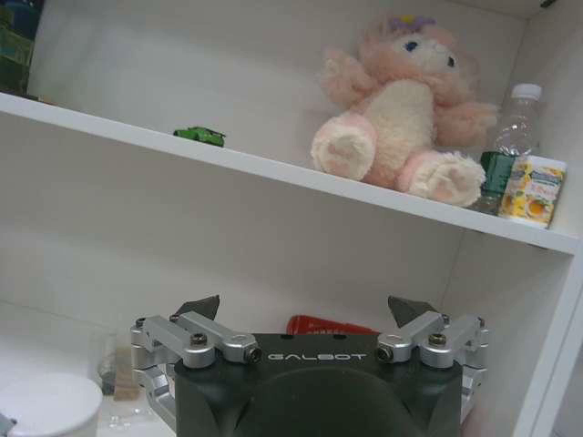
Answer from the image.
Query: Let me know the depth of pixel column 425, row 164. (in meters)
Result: 0.40 m.
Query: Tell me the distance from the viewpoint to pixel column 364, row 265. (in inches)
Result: 24 in.
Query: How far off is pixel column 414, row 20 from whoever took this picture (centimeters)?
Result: 51 cm.
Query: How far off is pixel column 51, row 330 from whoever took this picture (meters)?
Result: 0.59 m.
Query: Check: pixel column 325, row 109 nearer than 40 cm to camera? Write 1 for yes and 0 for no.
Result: 0
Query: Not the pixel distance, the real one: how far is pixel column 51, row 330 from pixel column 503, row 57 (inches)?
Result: 34 in.
